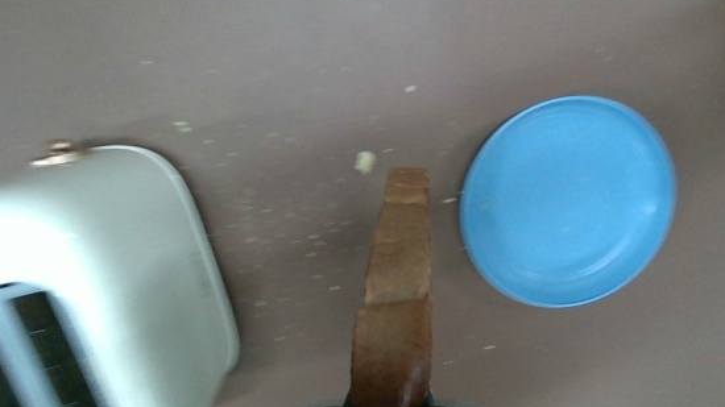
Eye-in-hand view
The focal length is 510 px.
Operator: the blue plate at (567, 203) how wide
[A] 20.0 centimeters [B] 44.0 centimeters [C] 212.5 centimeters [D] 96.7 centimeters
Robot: [A] 20.0 centimeters
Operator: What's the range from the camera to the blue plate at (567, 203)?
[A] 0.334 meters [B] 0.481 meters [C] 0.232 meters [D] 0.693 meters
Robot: [B] 0.481 meters
